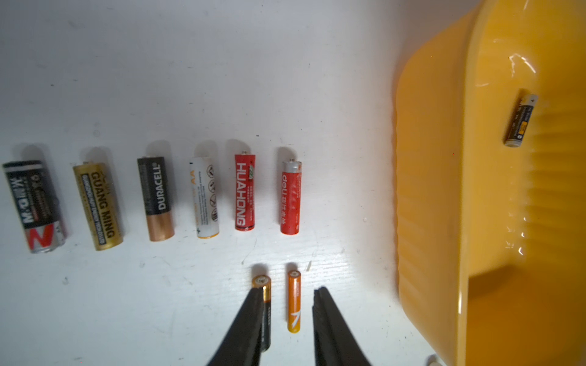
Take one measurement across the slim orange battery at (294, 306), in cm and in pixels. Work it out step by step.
Actual span ≈ 4.5 cm
Endpoints: (294, 270), (294, 333)
Span in the image = 333 - 270 = 63 px
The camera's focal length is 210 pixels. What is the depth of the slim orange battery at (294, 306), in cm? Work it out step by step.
Depth = focal length * actual span / span in the image = 210 * 4.5 / 63 = 15.0 cm
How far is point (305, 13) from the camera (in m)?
0.137
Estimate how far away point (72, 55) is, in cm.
11.5
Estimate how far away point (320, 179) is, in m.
0.153
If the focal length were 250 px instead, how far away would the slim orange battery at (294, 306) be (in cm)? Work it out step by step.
Depth = focal length * actual span / span in the image = 250 * 4.5 / 63 = 17.9 cm
